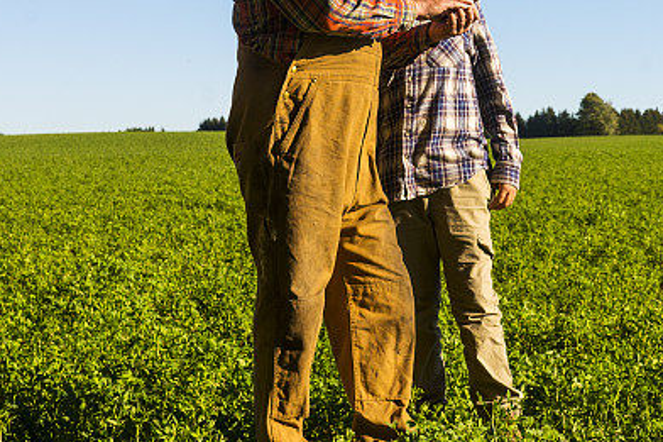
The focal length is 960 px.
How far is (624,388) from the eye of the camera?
5193 mm

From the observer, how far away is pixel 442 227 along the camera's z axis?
4.50m

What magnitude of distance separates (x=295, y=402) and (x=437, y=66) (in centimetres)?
164

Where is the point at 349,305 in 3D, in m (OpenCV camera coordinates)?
(0.08, 0.36, 4.14)

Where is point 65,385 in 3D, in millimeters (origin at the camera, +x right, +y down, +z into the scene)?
(-1451, 896, 5633)

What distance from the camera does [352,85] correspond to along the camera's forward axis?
12.4ft

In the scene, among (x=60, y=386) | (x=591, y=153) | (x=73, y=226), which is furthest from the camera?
(x=591, y=153)

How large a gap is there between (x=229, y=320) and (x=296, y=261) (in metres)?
3.72

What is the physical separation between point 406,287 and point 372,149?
0.61 m

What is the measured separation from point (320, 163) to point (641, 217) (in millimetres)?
11755

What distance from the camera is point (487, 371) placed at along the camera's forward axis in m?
4.65

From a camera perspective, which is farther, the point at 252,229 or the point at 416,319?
the point at 416,319

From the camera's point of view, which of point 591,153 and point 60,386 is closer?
point 60,386

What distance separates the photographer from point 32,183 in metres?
26.3

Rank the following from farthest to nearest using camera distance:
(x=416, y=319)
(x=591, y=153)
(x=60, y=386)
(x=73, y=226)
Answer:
(x=591, y=153), (x=73, y=226), (x=60, y=386), (x=416, y=319)

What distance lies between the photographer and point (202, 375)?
5336 mm

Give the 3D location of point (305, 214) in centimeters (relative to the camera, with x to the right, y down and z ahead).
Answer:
(-10, -3, 379)

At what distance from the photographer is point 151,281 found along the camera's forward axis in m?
9.15

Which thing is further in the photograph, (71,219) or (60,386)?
(71,219)

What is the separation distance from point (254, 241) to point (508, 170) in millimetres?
1446

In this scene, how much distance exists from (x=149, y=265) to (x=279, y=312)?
6841 millimetres

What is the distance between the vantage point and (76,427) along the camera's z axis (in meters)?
5.13

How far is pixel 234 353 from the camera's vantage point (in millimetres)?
5963
